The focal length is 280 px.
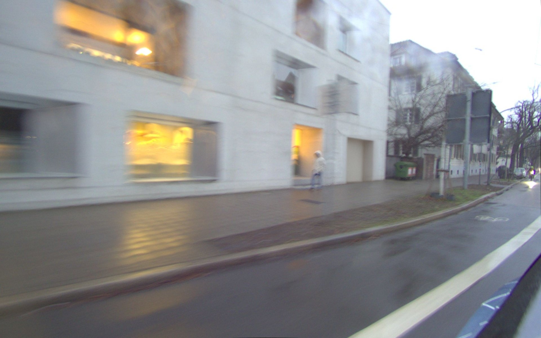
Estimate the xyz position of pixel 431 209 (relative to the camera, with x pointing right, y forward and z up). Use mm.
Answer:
(5464, 9278, -1384)

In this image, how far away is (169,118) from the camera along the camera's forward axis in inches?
370

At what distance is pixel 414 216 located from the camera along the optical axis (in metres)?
7.94

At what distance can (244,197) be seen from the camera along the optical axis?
402 inches

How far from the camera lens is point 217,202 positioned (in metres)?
8.72

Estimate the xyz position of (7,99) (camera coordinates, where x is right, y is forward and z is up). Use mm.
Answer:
(-6164, 6656, 1528)

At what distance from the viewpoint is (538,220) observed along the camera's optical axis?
7.85 metres

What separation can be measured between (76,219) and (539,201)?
1722 centimetres

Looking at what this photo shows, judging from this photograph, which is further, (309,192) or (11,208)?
(309,192)

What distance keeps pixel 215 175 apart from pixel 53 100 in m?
5.32

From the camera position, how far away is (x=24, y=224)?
6.67m

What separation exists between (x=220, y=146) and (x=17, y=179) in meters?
5.89

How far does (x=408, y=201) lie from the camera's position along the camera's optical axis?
10.9 meters

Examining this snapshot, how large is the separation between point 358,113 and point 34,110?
16.1 metres

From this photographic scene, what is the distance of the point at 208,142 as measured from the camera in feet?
34.7

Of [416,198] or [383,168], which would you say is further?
[383,168]

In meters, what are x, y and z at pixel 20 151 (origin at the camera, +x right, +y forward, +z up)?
(-6.25, 7.11, 0.36)

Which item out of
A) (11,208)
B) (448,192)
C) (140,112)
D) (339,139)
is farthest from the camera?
(339,139)

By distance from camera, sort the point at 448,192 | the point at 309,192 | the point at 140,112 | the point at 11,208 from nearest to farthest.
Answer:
1. the point at 11,208
2. the point at 140,112
3. the point at 309,192
4. the point at 448,192

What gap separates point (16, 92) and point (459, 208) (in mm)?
13339

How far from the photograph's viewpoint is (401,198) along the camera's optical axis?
38.0ft

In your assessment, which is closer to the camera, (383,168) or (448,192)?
(448,192)

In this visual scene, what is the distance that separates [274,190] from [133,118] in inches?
252
